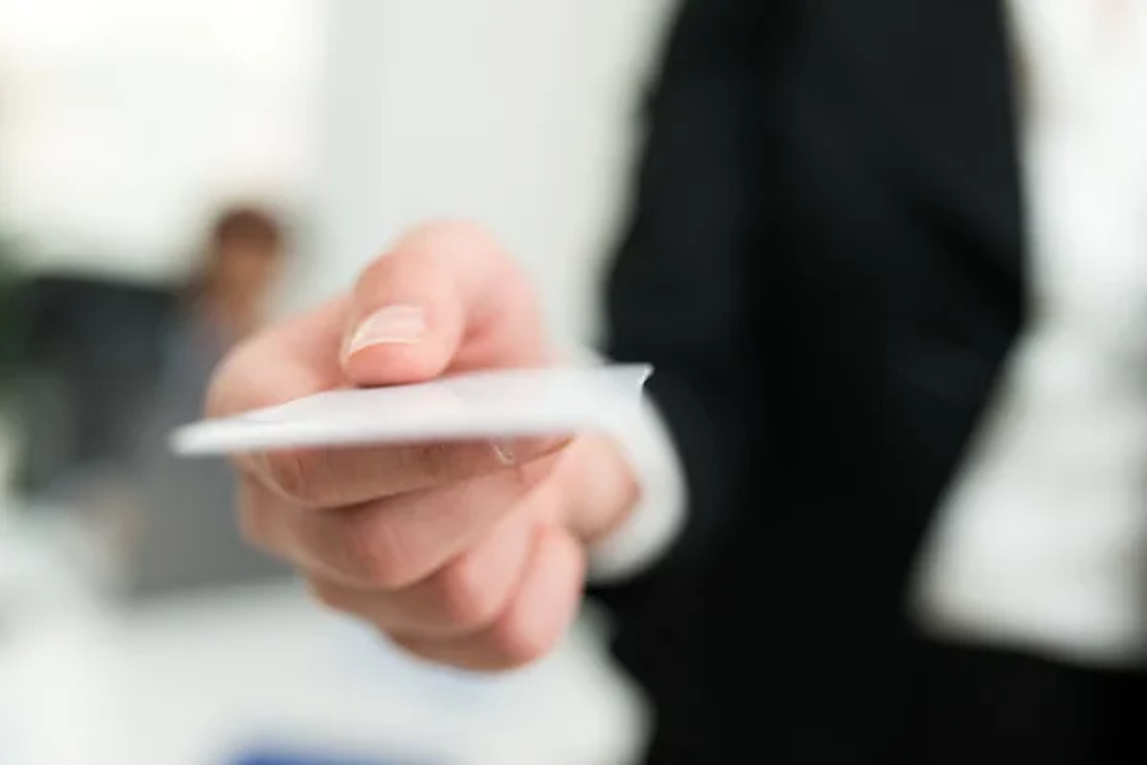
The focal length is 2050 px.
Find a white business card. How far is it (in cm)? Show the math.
Pixel: (431, 412)
Edges: (171, 442), (641, 389)
Size in pixels = sqrt((641 - 171)^2 + (442 - 389)^2) = 473 px
Real size: about 8.7 cm
Distance = focal length * real size / size in pixels = 2050 * 8.7 / 473 = 37.7 cm
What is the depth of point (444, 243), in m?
0.455
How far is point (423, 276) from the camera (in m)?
0.439
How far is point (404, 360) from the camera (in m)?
0.413
